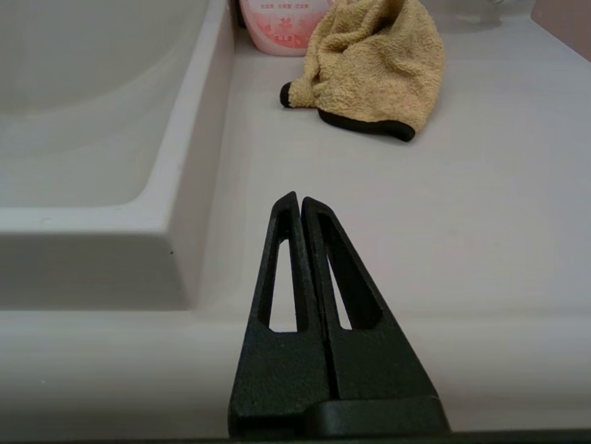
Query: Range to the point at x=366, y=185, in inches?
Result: 10.7 inches
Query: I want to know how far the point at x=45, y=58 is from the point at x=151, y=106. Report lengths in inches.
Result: 5.5 inches
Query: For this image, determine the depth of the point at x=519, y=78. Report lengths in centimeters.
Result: 38.8 centimeters
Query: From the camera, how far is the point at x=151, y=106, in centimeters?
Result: 37.0 centimeters
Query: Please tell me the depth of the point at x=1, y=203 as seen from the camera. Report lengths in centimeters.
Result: 31.1 centimeters
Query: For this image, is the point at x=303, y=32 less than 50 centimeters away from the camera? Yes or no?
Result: yes
